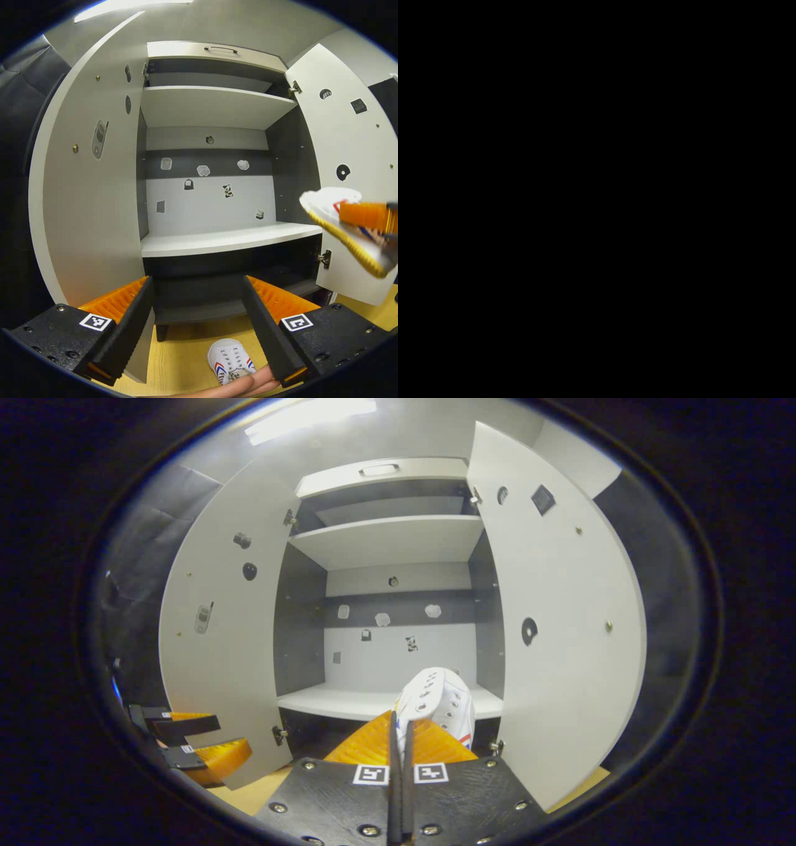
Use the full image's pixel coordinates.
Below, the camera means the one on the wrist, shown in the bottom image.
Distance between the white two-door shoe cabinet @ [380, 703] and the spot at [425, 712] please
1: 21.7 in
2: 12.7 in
2: 12.7 in

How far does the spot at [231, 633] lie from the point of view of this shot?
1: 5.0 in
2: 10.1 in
2: 10.1 in

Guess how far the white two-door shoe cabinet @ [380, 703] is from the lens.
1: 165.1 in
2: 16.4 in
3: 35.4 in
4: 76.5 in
2: 16.4 in

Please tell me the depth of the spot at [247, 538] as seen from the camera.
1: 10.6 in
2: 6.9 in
1: 10.6 in

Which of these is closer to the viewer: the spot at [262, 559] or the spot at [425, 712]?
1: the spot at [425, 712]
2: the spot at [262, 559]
1: the spot at [425, 712]

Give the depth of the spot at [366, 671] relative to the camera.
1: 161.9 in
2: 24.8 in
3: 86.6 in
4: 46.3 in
2: 24.8 in

